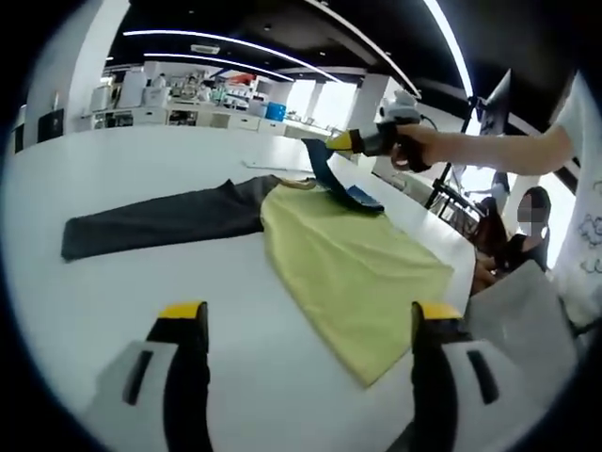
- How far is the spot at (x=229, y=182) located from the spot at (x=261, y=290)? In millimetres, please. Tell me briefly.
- Close to 236 mm.
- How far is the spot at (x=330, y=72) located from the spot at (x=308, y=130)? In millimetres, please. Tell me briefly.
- Close to 3450 mm.
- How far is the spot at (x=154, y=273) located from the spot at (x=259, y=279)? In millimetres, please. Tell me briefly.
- Close to 121 mm.
